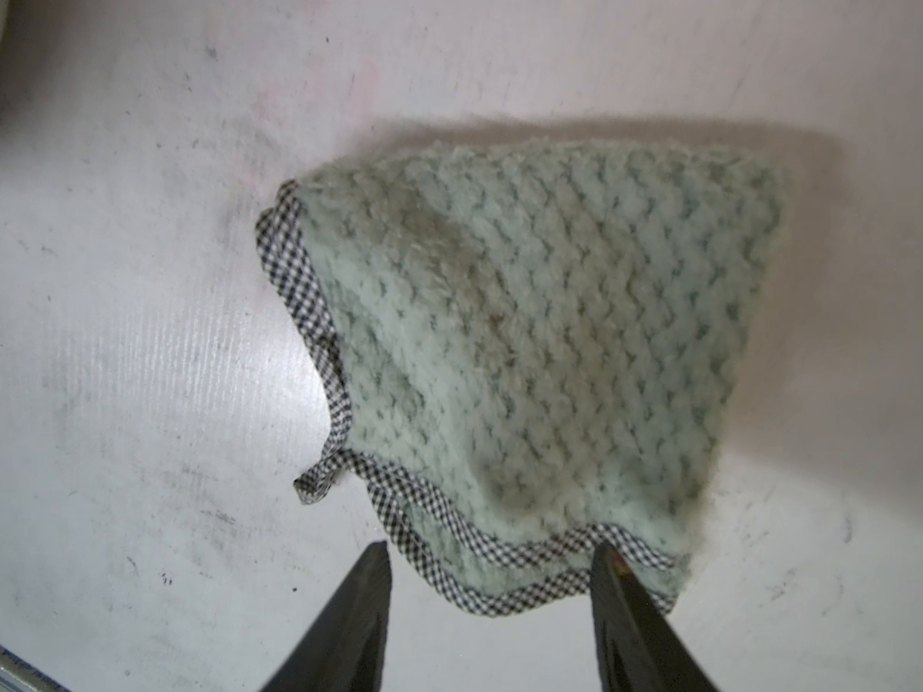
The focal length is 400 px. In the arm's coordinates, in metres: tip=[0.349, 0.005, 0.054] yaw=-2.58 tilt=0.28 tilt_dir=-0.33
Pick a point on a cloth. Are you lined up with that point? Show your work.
Cloth: at (529, 336)
Where the gripper would land: (499, 518)
Error right in the image: about 0.007 m
Error up in the image: about 0.050 m
Image right, in the arm's axes = (cos(yaw), sin(yaw)) = (cos(-2.58), sin(-2.58)) = (-0.846, -0.533)
Image up, in the arm's axes = (-sin(yaw), cos(yaw)) = (0.533, -0.846)
Move = error right * image right + error up * image up = 0.007 * (-0.846, -0.533) + 0.050 * (0.533, -0.846) = (0.021, -0.046) m
Target = tip + move = (0.349, 0.005) + (0.021, -0.046) = (0.370, -0.041) m
Length of the move = sqrt(0.021^2 + (-0.046)^2) = 0.051 m
Lined up (within 0.02 m)? 0.051 >= 0.02, so no
